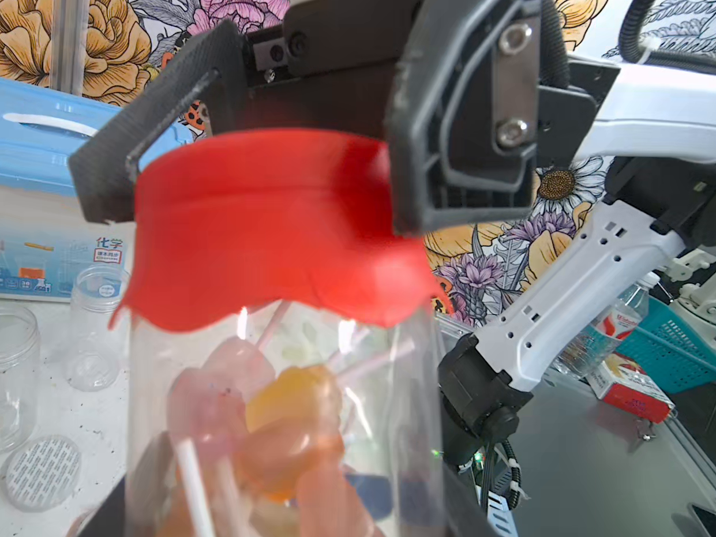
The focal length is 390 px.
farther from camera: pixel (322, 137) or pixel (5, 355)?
pixel (5, 355)
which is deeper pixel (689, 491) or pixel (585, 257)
pixel (689, 491)
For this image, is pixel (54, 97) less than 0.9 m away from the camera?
yes
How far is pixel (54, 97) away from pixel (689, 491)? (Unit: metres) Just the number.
1.075
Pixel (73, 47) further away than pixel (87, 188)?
yes
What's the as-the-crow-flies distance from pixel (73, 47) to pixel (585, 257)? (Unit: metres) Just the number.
0.830
